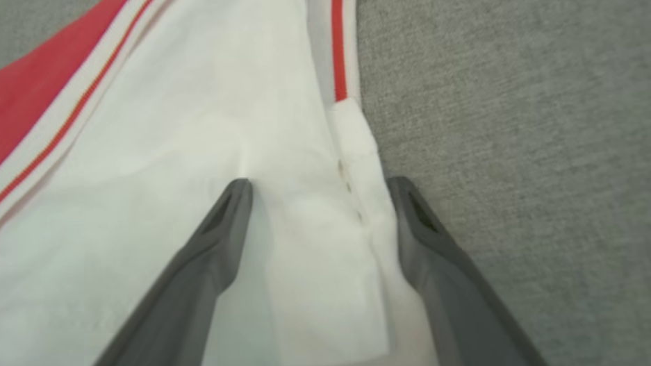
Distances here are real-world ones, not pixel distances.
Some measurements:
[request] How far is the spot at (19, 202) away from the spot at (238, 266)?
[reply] 87 mm
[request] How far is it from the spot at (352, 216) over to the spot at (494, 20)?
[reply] 68 mm
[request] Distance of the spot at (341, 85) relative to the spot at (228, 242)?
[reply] 55 mm
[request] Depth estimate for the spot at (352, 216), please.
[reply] 93 mm
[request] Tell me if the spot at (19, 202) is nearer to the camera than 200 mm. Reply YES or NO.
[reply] YES
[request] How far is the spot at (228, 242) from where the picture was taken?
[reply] 82 mm
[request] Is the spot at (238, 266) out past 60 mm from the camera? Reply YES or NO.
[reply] YES
